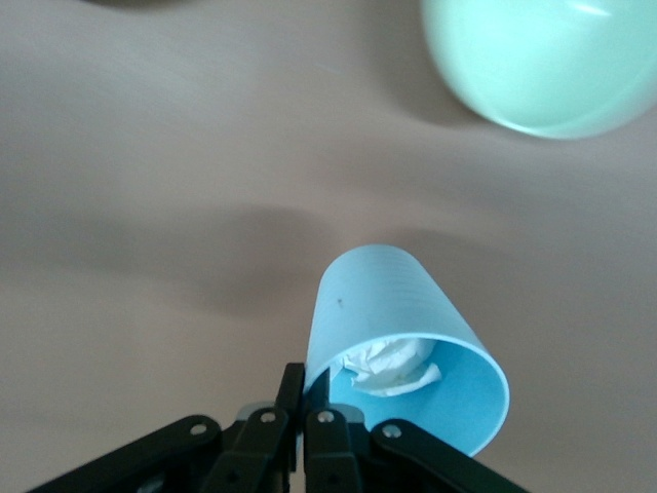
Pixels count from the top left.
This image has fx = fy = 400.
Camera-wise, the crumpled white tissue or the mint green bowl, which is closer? The crumpled white tissue
